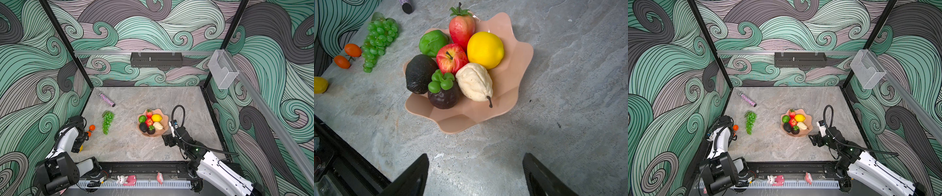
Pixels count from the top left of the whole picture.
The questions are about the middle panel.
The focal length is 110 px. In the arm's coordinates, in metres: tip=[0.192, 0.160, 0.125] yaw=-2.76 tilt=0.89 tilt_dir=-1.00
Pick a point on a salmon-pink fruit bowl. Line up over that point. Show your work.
Salmon-pink fruit bowl: pixel (509, 76)
Where the gripper would land: (489, 152)
Gap right in the picture: about 0.048 m
Gap up in the picture: about 0.123 m
Picture right, in the arm's axes = (cos(yaw), sin(yaw)) = (cos(-2.76), sin(-2.76)) = (-0.928, -0.372)
Picture up, in the arm's axes = (-sin(yaw), cos(yaw)) = (0.372, -0.928)
Move = gap right * picture right + gap up * picture up = 0.048 * (-0.928, -0.372) + 0.123 * (0.372, -0.928) = (0.001, -0.132) m
Goal = tip + move = (0.192, 0.160) + (0.001, -0.132) = (0.193, 0.028) m
Distance to move = sqrt(0.001^2 + (-0.132)^2) = 0.132 m
Lined up to begin with (within 0.02 m)? 0.132 >= 0.02, so no
